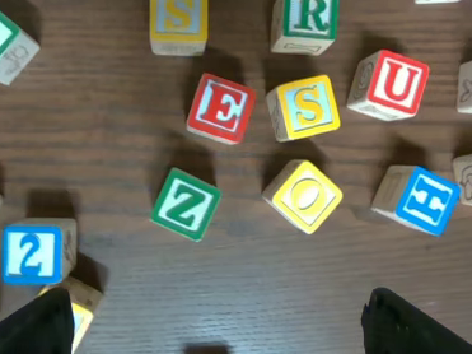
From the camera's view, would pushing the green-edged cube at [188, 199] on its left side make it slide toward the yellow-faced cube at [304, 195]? yes
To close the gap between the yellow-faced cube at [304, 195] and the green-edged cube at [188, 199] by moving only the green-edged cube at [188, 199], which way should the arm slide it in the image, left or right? right
